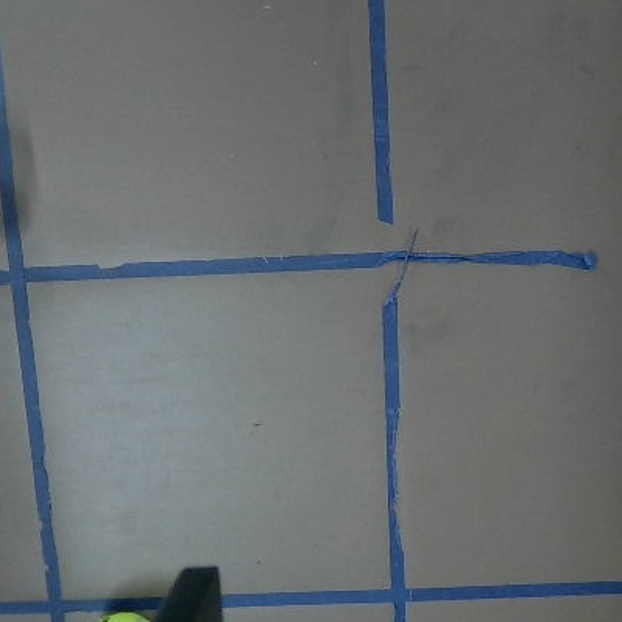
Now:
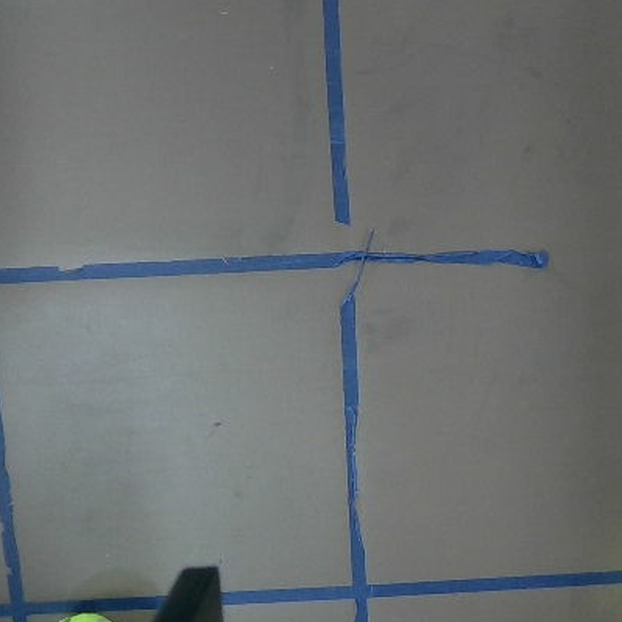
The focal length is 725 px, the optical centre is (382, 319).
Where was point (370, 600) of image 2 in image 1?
[408, 604]
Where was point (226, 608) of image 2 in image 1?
[261, 610]
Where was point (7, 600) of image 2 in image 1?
[44, 597]
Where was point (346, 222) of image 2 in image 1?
[389, 221]
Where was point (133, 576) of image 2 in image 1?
[170, 575]
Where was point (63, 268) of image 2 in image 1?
[103, 267]
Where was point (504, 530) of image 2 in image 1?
[546, 536]
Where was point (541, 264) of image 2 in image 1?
[590, 265]
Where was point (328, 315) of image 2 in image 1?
[369, 316]
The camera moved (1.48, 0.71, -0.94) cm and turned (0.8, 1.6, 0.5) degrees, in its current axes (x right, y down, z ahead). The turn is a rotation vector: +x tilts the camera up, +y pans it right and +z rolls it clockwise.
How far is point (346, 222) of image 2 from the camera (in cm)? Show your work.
Match in image 1: (389, 221)
Lens distortion: small
With the camera's turn undone = (389, 221) rotated by (-0.8, -1.6, -0.5) degrees = (368, 231)
Shift in x = 368 - 346 = 22 px
Pixels from centre = 368 - 382 = -14 px
Depth = (focal length · move right - pixels from centre · move ahead) / shift = (725 · 1.48 - (-14) · (-0.94)) / 22 = (1073 - 13.16) / 22 = 1059.84 / 22 = 48.2 cm
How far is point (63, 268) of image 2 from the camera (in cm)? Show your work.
Match in image 1: (103, 267)
Lens distortion: small
With the camera's turn undone = (103, 267) rotated by (-0.8, -1.6, -0.5) degrees = (79, 279)
Shift in x = 79 - 63 = 16 px
Pixels from centre = 79 - 382 = -303 px
Depth = (focal length · move right - pixels from centre · move ahead) / shift = (725 · 1.48 - (-303) · (-0.94)) / 16 = (1073 - 284.82) / 16 = 788.18 / 16 = 49.3 cm
